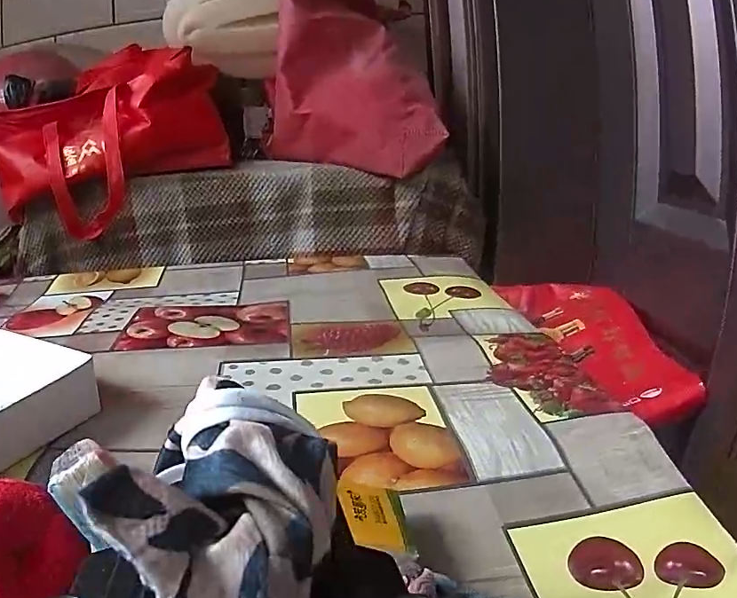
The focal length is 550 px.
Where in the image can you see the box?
(32, 384)

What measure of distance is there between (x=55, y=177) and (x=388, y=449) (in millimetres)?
691

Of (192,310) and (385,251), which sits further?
(385,251)

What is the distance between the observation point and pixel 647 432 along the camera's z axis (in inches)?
12.77

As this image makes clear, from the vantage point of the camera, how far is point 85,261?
2.622 ft

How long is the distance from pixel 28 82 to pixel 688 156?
1.060 meters

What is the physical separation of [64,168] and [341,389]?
0.620 meters

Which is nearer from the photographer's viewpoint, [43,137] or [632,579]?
[632,579]

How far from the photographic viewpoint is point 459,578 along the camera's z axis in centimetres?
22.2

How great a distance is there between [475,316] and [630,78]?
19.37 inches

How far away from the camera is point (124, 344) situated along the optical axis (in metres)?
0.464

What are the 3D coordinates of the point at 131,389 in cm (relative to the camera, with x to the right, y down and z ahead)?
(-17.9, 6.8, 38.5)

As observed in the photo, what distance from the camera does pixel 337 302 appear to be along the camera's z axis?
1.885 feet

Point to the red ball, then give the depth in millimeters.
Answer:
[3, 552], 150 millimeters

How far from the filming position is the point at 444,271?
68.1cm

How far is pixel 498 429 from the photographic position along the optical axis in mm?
341

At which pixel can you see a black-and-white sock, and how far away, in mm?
(234,525), 75 mm

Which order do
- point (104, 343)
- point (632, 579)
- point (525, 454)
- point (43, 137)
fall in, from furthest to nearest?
point (43, 137), point (104, 343), point (525, 454), point (632, 579)

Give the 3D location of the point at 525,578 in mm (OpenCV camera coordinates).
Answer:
(78, 122, 220)

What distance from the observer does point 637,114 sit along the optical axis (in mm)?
713
